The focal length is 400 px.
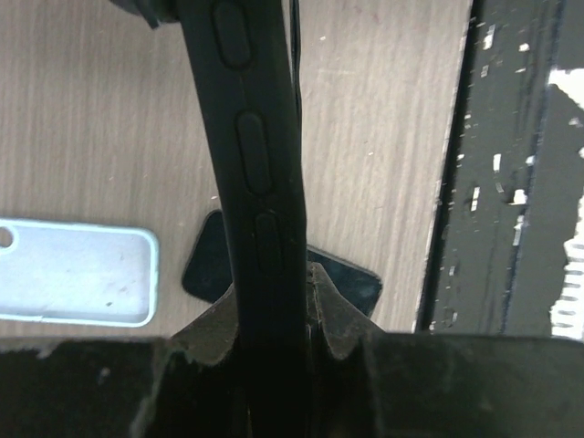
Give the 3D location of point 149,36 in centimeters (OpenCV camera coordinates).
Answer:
(-10.5, -13.5, 28.9)

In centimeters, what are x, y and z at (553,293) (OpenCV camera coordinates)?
(21.3, 6.1, 31.8)

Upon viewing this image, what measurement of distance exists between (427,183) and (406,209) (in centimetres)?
2.6

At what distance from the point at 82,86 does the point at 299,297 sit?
29.4 cm

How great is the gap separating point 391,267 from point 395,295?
0.075 ft

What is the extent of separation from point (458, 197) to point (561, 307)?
0.415ft

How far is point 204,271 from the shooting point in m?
0.30

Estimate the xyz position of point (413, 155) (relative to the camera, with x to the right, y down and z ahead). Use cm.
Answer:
(9.4, -4.9, 30.6)

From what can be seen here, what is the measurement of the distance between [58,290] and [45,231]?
0.153 feet

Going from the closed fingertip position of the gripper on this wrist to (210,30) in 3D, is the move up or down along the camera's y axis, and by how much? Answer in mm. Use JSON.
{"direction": "up", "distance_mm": 43}

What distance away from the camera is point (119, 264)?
0.989 feet

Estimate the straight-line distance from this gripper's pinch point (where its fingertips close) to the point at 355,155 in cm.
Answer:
17.7

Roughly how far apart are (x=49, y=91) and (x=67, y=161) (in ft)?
0.17

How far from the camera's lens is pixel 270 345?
7.2 centimetres

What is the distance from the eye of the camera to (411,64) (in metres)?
0.30

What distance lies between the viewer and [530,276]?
0.32 m

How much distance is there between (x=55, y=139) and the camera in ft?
0.96

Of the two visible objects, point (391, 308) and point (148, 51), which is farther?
point (391, 308)

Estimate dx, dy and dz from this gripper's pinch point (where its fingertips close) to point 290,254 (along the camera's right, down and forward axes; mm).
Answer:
(3, -13, -85)

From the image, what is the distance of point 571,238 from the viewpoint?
315mm

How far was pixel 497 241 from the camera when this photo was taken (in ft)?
1.03

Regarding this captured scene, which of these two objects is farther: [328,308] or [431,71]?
[431,71]

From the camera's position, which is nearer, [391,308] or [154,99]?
[154,99]

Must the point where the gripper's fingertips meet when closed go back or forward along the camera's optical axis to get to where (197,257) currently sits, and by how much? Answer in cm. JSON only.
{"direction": "forward", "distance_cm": 15.2}

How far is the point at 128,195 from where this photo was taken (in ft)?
0.98
